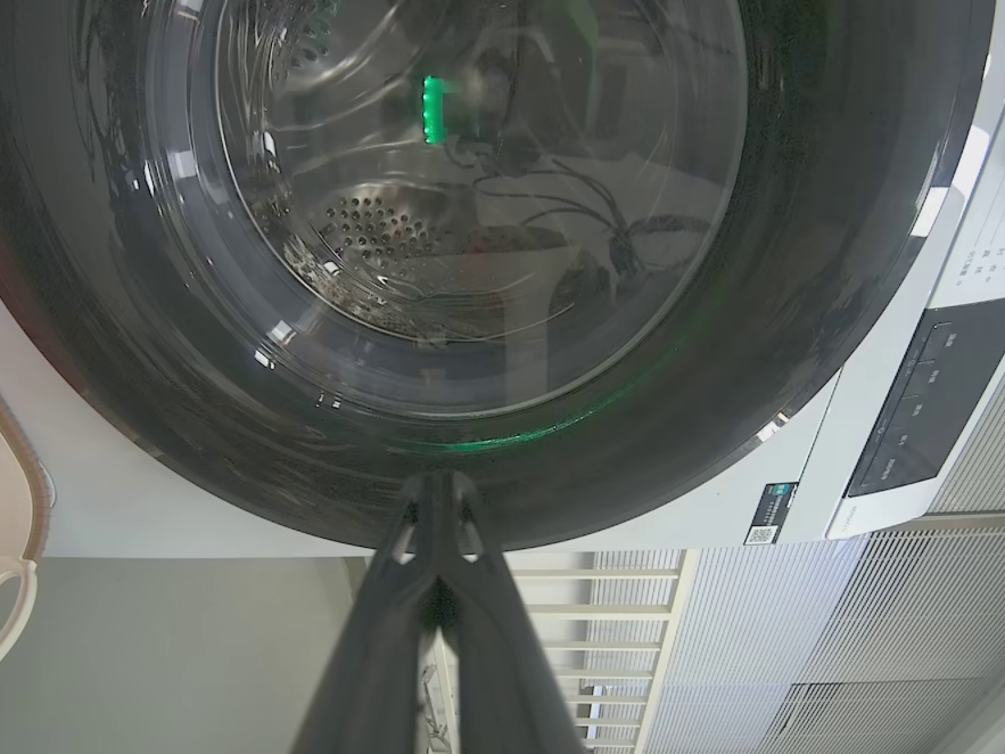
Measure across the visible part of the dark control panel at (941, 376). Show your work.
Real span ~ 15.5 cm
Endpoints: (880, 491), (981, 302)
Span in the image = sqrt((981 - 880)**2 + (491 - 302)**2) = 214 px
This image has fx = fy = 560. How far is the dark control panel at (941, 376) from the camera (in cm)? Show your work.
Depth = focal length * real span / span in the image = 560 * 15.5 / 214 = 40.6 cm
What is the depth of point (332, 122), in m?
0.328
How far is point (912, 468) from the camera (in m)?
0.430
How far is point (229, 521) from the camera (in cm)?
43.6
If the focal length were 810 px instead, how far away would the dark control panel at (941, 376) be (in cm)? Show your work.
Depth = focal length * real span / span in the image = 810 * 15.5 / 214 = 58.7 cm
